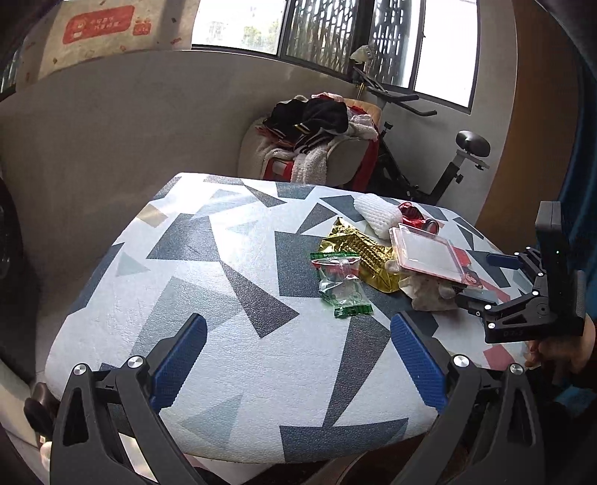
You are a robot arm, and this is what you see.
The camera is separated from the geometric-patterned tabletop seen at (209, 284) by 26.2 cm.
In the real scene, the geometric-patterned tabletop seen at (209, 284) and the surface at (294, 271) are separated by 11.3 cm, point to point.
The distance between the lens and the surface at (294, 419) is 15.1 cm.
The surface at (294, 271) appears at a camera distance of 30.7 cm.
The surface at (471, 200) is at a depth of 104.9 cm.
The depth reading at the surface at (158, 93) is 71.4 cm.
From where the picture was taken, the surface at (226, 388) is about 16.4 cm away.
